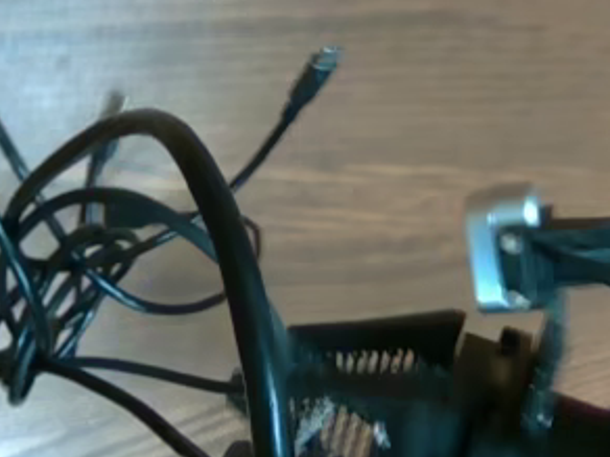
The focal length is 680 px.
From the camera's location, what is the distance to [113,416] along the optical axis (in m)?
0.427

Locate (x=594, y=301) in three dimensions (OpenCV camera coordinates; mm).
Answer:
(285, 72, 675)

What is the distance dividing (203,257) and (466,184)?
23.5cm

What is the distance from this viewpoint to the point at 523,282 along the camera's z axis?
22.9cm

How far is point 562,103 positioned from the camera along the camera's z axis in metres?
0.606

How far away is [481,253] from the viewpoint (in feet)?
0.764

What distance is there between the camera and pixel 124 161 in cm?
40.7

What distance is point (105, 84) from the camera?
395 millimetres

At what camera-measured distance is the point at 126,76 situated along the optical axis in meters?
0.401

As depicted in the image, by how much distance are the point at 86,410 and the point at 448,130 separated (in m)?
0.336

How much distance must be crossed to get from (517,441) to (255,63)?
0.975 feet

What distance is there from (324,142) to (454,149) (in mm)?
124

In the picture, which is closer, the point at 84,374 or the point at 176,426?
the point at 84,374

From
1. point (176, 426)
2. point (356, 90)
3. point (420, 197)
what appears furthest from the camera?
point (420, 197)

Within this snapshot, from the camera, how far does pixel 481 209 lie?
0.233m

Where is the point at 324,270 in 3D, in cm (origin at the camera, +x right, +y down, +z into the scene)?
(1.4, 3.1, 49.6)
